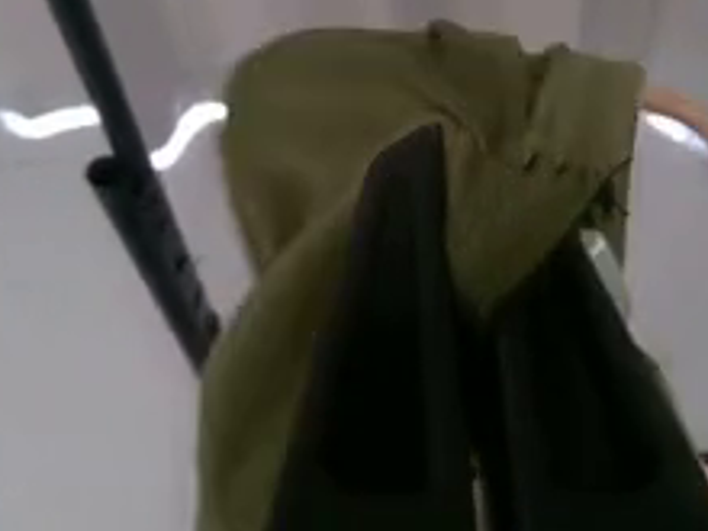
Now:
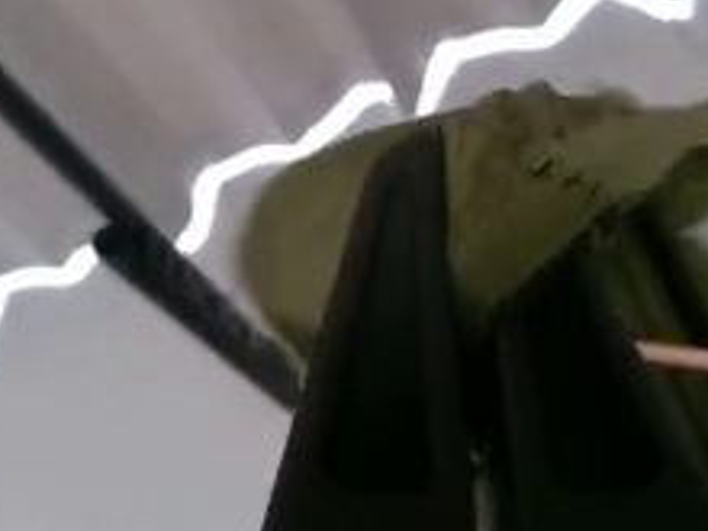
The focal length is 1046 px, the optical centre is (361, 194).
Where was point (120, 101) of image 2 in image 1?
[146, 11]
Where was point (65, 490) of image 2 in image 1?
out of view
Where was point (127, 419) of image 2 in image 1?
[31, 314]
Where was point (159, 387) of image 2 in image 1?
[74, 295]
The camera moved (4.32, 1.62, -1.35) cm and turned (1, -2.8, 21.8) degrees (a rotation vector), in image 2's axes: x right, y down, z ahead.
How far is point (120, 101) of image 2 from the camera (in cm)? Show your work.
Same point in image 1: (146, 11)
Lens distortion: small
Corrected for the turn = (146, 11) rotated by (-1, 2.8, -21.8) degrees = (150, 113)
Parallax in x = 150 - 120 = 30 px
Pixels from centre = 150 - 361 = -211 px
Depth = (focal length × move right - pixels from centre × move ahead) / parallax = (1046 × 4.32 - (-211) × (-1.35)) / 30 = (4518.72 - 284.85) / 30 = 4233.87 / 30 = 141.1 cm
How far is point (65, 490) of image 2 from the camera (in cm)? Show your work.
Same point in image 1: out of view, so can't triangulate
Estimated depth ≈ 144.8 cm
